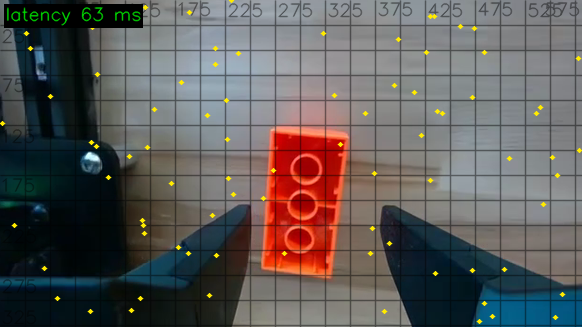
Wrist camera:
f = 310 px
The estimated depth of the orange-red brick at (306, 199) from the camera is 0.134 meters.
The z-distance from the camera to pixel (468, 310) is 0.063 meters.
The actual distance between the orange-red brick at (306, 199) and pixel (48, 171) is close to 0.117 meters.
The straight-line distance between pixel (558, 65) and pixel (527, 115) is 0.023 meters.
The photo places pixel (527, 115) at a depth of 0.134 meters.
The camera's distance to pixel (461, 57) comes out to 0.133 meters.
